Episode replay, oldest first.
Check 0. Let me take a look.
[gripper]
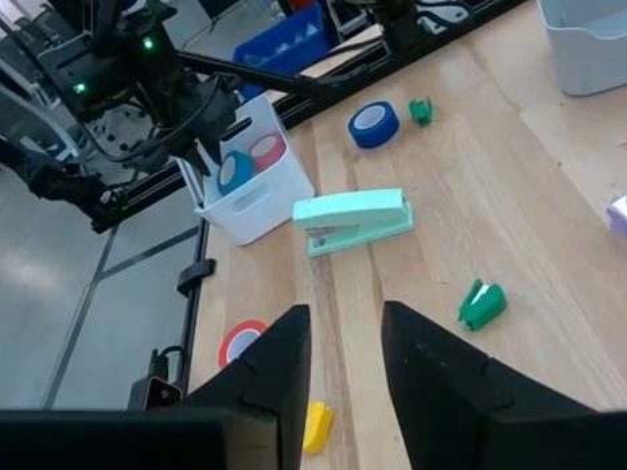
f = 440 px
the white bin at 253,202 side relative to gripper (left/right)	left
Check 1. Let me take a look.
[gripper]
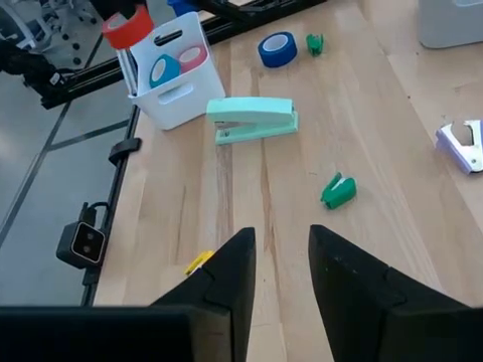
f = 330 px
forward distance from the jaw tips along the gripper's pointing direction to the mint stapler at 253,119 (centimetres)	32.7
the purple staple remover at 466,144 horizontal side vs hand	right
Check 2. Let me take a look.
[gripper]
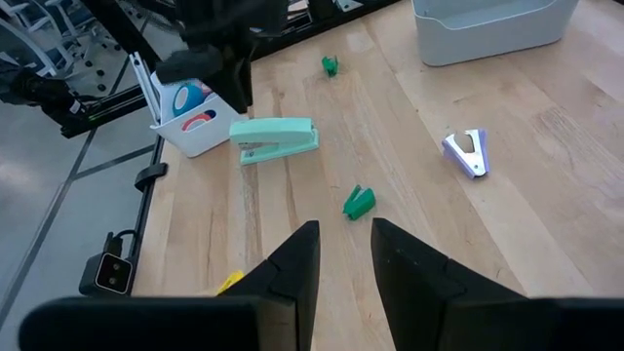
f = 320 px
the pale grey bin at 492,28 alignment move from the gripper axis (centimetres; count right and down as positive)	(21.8, -9.3)
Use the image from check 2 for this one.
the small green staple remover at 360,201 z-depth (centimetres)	34.9
